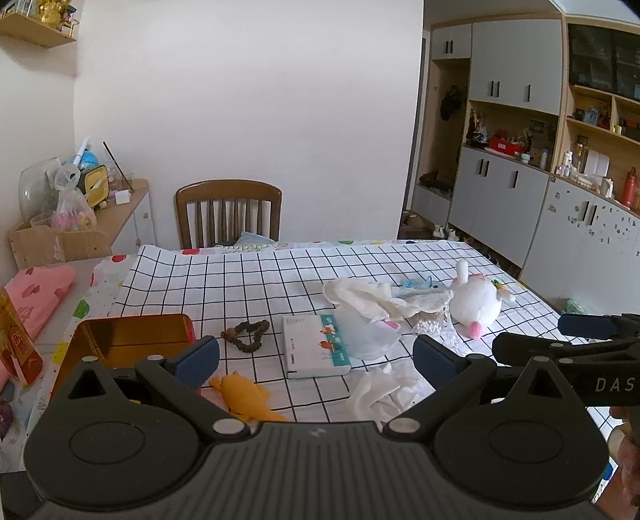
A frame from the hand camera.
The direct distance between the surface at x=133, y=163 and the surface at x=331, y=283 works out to 111.1 centimetres.
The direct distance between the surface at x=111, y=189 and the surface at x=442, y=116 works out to 327.5 centimetres.
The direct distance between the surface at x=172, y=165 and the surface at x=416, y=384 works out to 123.5 centimetres.
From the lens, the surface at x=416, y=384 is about 37.4 centimetres away.
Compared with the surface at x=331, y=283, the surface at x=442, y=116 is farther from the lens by 240.7 centimetres.
